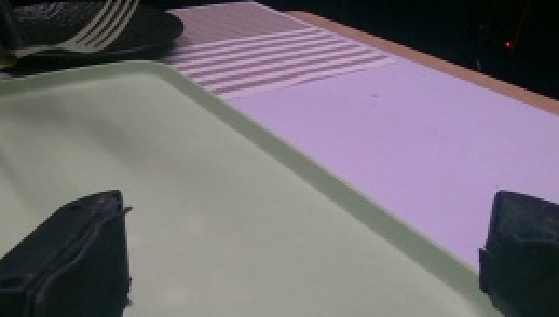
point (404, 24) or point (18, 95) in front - point (18, 95)
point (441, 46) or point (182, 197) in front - point (182, 197)
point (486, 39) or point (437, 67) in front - point (437, 67)
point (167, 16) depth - 56 cm
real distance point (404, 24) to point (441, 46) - 15 cm
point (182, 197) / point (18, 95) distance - 20 cm
